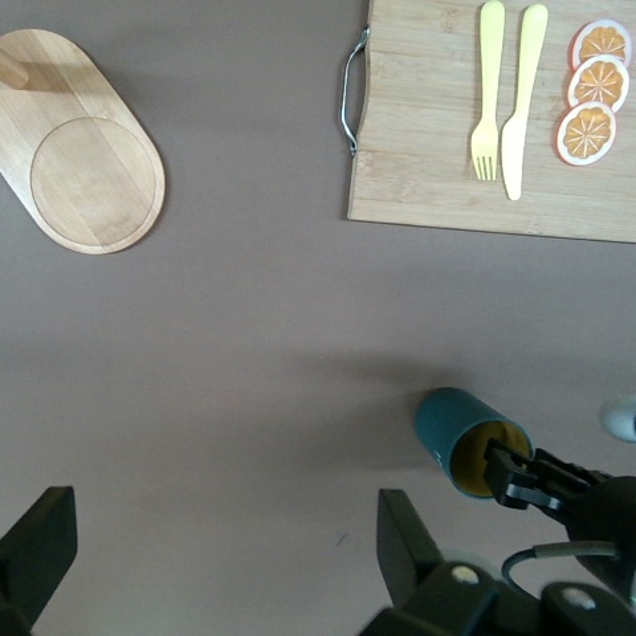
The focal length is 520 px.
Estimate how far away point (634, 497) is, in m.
0.338
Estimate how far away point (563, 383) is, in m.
0.562
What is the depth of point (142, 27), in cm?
47.6
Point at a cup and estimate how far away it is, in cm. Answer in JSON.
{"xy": [456, 424], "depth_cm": 47.8}
